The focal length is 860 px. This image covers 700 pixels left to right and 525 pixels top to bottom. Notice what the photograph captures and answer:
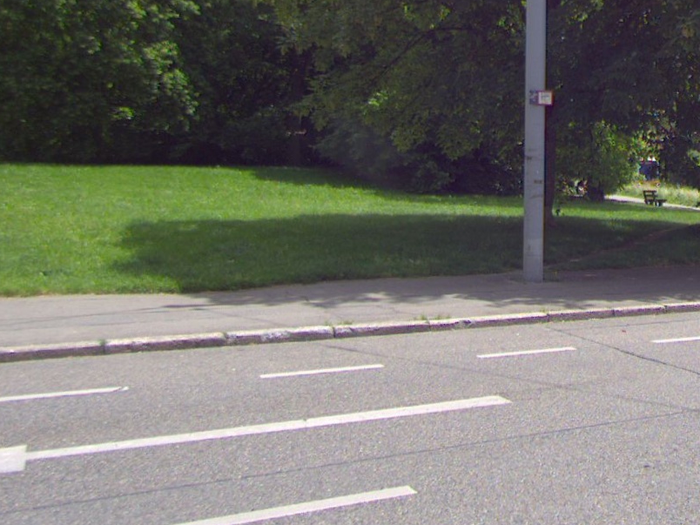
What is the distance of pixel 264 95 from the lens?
46.5m

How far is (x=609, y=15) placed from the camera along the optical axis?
51.0 ft

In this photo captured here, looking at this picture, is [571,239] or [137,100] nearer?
[571,239]

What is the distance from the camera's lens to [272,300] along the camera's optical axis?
10314 mm

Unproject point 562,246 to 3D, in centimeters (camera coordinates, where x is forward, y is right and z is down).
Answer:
(1561, 392, -24)

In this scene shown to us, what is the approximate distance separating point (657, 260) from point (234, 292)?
23.6 feet

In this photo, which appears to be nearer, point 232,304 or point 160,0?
point 232,304

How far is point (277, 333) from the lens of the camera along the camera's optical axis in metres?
8.90

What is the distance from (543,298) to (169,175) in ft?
76.2

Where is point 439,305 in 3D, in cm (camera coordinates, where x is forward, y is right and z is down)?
(992, 104, 48)

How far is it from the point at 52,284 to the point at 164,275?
4.16ft

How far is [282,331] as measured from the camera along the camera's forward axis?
898 cm

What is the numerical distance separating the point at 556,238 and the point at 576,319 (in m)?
7.00

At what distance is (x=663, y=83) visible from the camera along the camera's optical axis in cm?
1353

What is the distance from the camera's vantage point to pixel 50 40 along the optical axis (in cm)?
3882

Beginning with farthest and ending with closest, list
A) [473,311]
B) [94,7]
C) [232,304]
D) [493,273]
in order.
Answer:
1. [94,7]
2. [493,273]
3. [232,304]
4. [473,311]

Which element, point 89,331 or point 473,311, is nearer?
point 89,331

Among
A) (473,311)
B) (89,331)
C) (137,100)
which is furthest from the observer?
(137,100)

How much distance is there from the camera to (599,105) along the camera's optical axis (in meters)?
14.2

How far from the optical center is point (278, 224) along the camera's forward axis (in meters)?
17.8

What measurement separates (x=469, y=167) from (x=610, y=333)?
27.5 m

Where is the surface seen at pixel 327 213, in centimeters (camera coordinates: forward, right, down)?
(2051, -45, -110)

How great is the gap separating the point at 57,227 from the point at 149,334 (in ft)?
29.5
